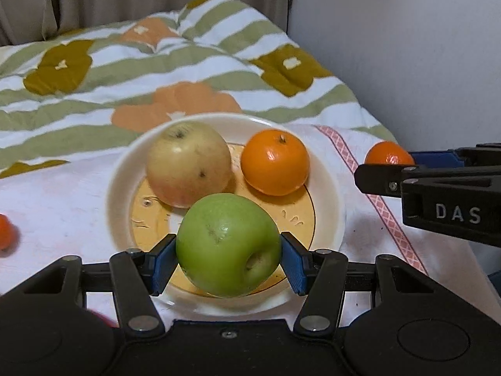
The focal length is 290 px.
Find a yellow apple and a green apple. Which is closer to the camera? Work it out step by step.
Yellow apple: at (189, 159), depth: about 21.2 cm
Green apple: at (228, 241), depth: about 12.0 cm
Compare the depths: 12.0 < 21.2
Closer: green apple
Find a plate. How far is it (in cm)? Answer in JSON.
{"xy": [140, 220], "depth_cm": 23.7}
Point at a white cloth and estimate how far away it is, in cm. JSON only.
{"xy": [55, 206], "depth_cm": 24.6}
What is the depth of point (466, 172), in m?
0.091
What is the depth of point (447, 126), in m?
0.592
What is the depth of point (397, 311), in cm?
5.9
